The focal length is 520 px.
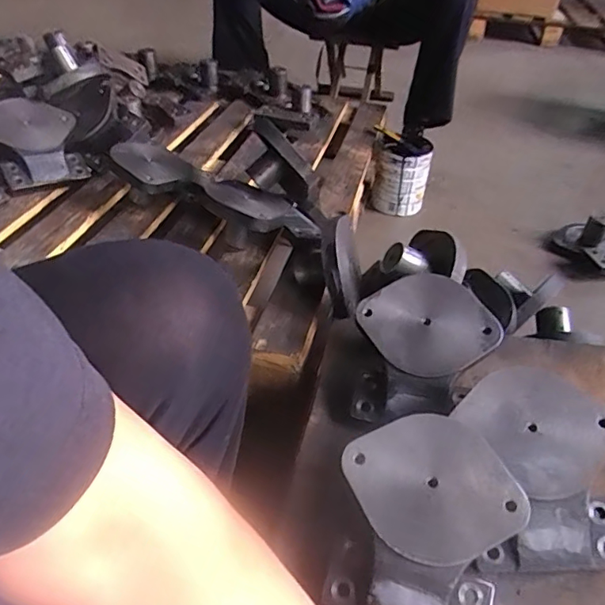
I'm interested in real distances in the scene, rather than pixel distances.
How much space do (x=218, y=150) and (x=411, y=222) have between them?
494 millimetres

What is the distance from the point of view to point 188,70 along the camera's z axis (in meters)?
1.540

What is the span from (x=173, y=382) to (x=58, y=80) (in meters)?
1.035

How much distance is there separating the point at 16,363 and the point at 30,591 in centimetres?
10.5

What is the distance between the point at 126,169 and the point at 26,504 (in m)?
0.787

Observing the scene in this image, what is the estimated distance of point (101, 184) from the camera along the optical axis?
1.016 metres

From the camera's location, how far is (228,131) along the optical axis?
123.4cm

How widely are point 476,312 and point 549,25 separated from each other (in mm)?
2203

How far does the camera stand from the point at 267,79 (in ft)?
4.893

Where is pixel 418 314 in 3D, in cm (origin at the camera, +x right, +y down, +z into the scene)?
(14.1, 1.5, 63.1)

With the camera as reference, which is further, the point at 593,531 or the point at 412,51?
the point at 412,51

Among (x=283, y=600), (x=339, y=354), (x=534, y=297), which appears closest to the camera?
(x=283, y=600)

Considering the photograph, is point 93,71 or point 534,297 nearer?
point 534,297

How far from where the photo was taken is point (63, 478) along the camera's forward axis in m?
0.186

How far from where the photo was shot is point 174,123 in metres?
1.205

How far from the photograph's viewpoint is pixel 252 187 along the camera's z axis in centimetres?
90.3

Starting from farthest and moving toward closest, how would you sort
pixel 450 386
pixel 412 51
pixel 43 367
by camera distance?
pixel 412 51, pixel 450 386, pixel 43 367

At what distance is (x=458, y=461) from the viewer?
50.1 centimetres

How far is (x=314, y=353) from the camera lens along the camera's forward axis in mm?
857

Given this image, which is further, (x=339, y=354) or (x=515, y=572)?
(x=339, y=354)

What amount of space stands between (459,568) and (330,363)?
0.960 ft

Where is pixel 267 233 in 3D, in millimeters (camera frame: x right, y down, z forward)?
(-53, -105, 789)

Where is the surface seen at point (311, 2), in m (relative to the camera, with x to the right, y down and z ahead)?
(0.024, -0.791, 1.372)
